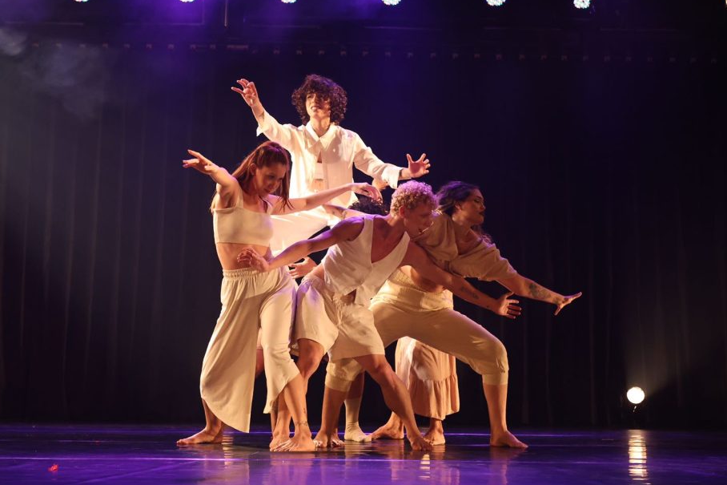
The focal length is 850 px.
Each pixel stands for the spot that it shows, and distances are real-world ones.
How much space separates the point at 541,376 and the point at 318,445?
139 inches

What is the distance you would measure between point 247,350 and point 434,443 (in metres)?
1.04

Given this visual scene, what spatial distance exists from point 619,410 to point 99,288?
422cm

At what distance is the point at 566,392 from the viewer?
6773mm

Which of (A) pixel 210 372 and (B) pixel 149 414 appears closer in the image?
(A) pixel 210 372

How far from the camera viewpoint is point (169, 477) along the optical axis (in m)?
2.53

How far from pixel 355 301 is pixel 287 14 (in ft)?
11.0

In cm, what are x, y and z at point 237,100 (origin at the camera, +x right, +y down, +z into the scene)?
(-103, -116, 698)

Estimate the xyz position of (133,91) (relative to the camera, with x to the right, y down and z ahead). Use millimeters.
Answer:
(-1856, -1214, 6862)

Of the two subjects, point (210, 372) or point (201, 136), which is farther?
point (201, 136)

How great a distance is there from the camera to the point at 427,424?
6.64 meters

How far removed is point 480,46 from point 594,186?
1.47 m

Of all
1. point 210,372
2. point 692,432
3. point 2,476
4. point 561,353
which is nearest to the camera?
point 2,476

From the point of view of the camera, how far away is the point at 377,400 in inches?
264

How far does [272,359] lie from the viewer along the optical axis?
365 cm

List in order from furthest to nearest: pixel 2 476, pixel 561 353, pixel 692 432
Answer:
pixel 561 353, pixel 692 432, pixel 2 476

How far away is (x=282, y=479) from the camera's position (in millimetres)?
2491

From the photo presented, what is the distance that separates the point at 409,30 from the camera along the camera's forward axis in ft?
21.5

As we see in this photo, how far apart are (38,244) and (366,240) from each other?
3995 millimetres

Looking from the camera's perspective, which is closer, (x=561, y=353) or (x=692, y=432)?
(x=692, y=432)

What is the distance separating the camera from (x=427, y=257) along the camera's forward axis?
3981mm

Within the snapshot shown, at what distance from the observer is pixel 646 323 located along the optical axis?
6903 mm

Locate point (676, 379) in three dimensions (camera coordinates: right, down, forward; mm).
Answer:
(2499, 1094, 6840)
